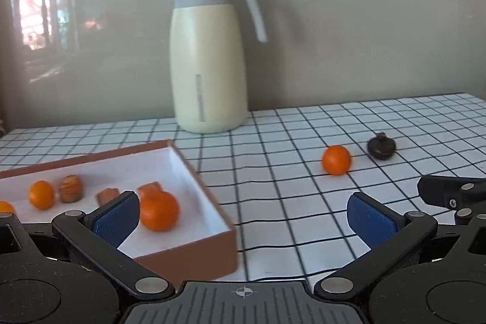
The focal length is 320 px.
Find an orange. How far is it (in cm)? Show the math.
Position in the image: (337, 161)
Endpoints: (321, 160), (351, 160)
Size in pixels = 351 - 321 = 30 px
Real size ~ 3.8 cm
Depth = focal length * real size / size in pixels = 320 * 3.8 / 30 = 40.5 cm
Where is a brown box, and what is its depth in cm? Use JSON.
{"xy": [201, 248], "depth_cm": 22.0}
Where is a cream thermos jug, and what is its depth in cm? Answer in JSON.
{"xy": [206, 42], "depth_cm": 50.7}
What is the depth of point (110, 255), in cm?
7.0
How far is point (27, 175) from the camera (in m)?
0.34
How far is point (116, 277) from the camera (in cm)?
6.2
